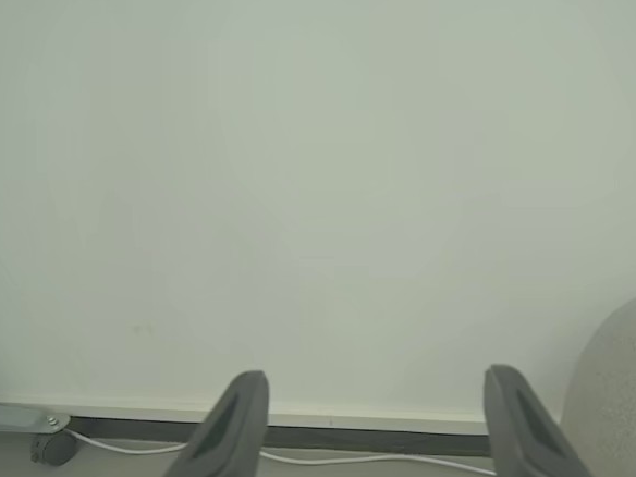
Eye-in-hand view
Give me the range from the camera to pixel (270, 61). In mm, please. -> 593 mm
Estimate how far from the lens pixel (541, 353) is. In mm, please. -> 638 mm
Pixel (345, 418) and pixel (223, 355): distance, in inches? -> 7.9 in
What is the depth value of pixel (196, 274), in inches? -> 28.9 in
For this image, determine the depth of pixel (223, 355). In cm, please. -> 78.1 cm
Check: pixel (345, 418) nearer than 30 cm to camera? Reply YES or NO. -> NO
